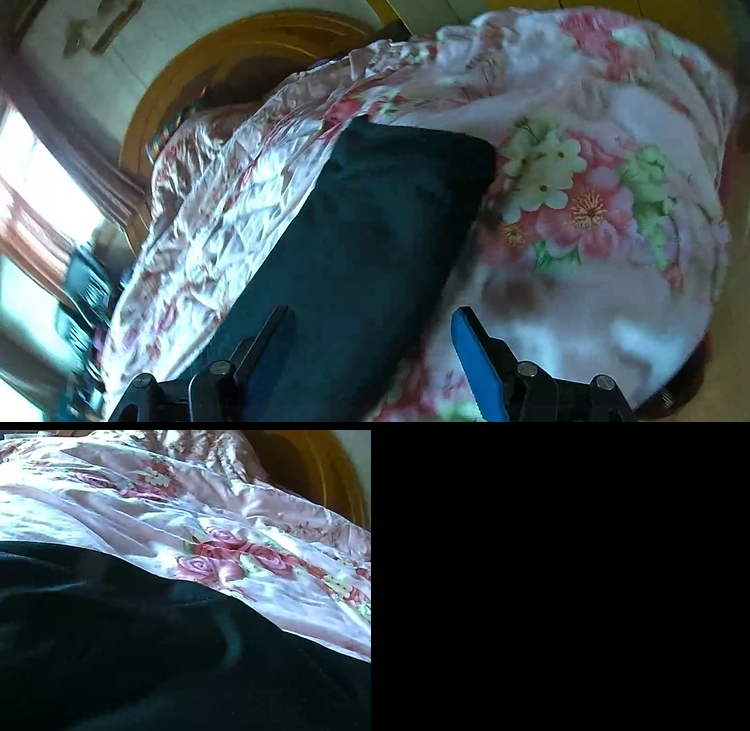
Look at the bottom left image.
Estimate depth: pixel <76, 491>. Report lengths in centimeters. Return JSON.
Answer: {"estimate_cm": 35.8}
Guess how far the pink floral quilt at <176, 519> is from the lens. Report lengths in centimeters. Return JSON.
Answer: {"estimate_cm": 42.3}
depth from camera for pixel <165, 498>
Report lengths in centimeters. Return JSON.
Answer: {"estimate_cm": 55.6}
